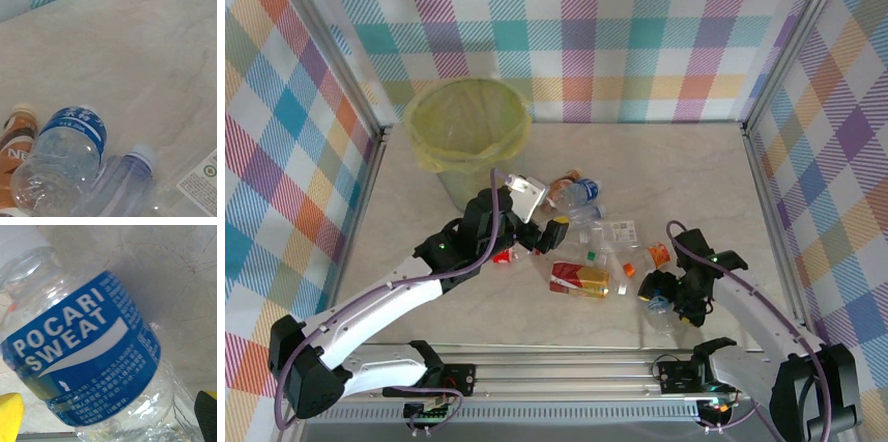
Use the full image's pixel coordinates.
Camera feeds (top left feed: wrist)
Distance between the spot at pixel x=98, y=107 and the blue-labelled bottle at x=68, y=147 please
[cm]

13.5

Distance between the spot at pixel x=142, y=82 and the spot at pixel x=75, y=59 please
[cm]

10.4

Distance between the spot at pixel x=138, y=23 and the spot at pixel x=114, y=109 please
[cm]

18.4

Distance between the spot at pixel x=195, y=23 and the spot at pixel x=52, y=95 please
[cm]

25.7

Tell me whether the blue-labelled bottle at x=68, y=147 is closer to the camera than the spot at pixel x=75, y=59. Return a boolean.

True

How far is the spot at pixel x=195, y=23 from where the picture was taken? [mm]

586

